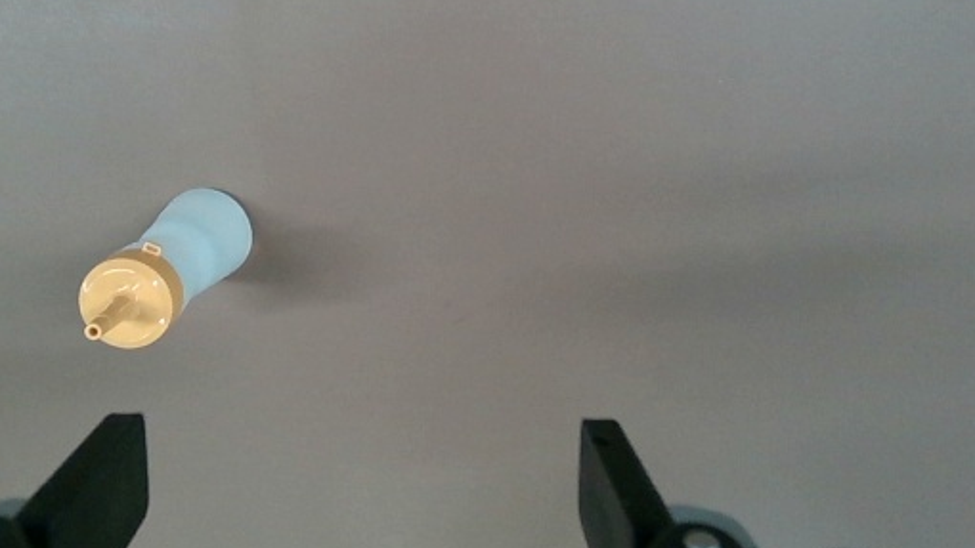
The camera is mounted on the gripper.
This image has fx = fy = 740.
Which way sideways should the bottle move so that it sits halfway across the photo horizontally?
Right.
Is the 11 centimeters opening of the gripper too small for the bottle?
No.
